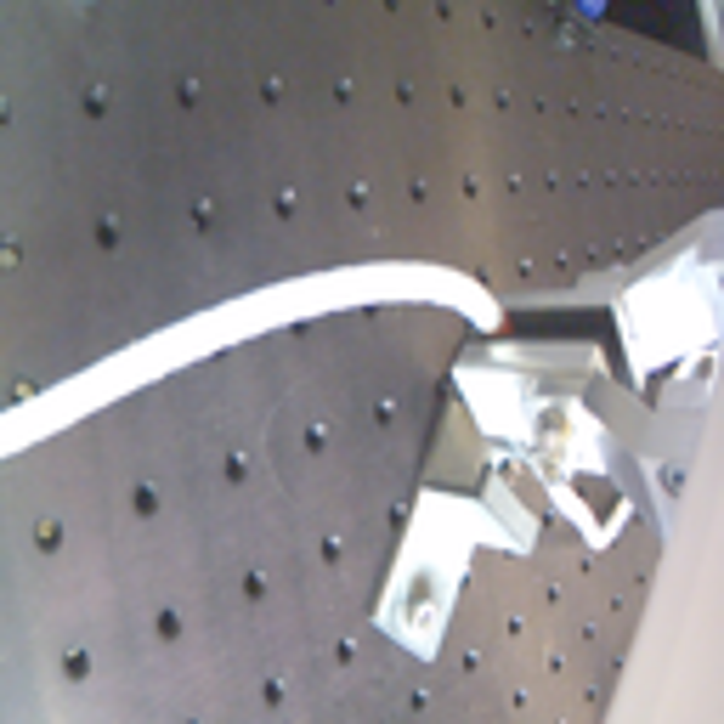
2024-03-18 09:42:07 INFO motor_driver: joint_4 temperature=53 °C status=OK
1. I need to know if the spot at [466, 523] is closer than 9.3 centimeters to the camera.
no
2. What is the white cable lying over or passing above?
It passes above a surface covered in rows of small holes.
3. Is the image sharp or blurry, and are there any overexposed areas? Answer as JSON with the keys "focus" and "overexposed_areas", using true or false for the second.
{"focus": "blurry", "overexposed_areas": true}
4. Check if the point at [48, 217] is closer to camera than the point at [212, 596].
yes
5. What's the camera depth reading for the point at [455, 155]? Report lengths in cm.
approximately 20.2 centimeters
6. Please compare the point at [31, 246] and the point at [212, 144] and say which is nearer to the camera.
the point at [31, 246]
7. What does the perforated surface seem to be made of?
It seems to be made of metal.
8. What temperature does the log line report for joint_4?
The log line reports a temperature of 53 °C for joint_4.
